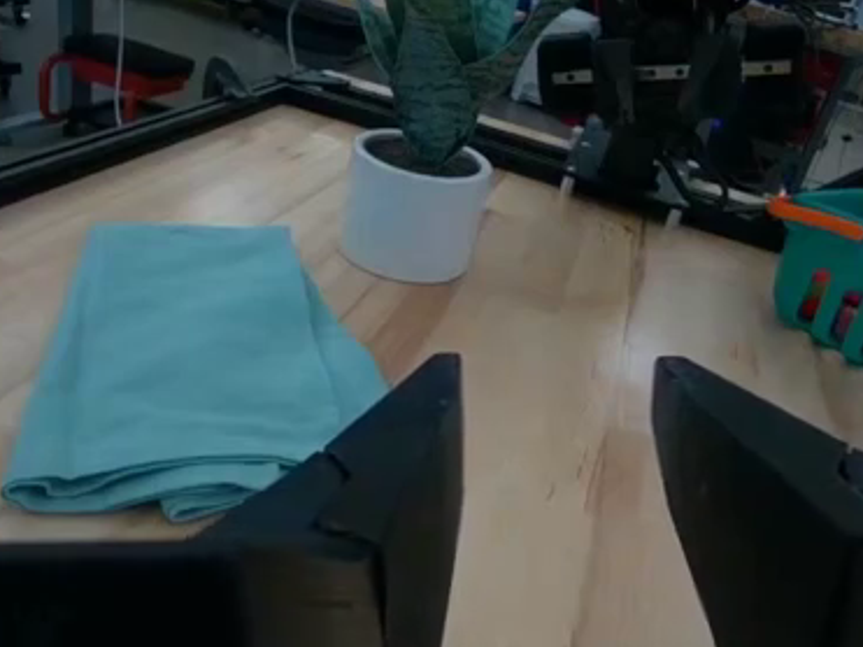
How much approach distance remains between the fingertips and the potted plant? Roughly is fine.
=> Approx. 35 cm.
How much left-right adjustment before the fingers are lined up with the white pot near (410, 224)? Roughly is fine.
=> 6 cm left to line up with the white pot.
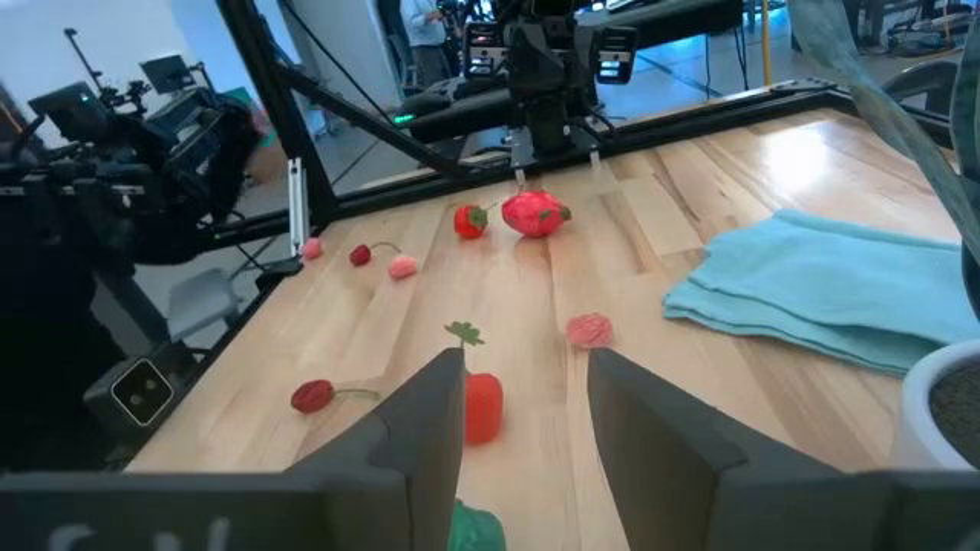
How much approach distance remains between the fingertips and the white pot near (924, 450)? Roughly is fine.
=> Approx. 3 cm.
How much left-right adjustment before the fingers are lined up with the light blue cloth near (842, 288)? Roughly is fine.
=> 22 cm right to line up with the light blue cloth near (842, 288).
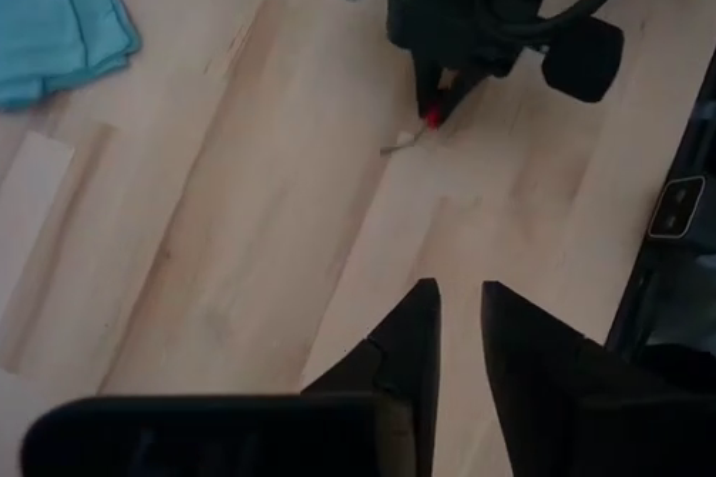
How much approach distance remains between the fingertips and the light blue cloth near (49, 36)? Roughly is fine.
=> Approx. 28 cm.
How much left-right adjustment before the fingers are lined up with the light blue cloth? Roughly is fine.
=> 29 cm left to line up with the light blue cloth.
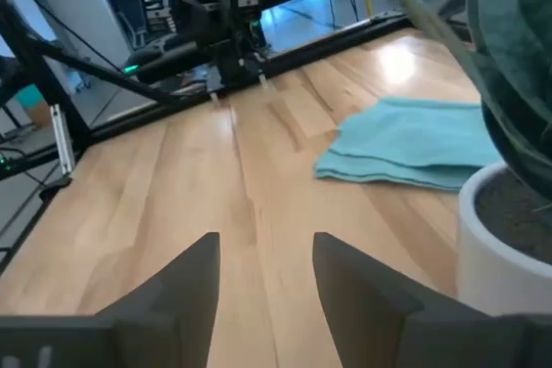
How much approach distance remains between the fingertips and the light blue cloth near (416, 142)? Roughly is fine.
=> Approx. 23 cm.
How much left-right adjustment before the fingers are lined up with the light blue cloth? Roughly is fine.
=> 17 cm right to line up with the light blue cloth.
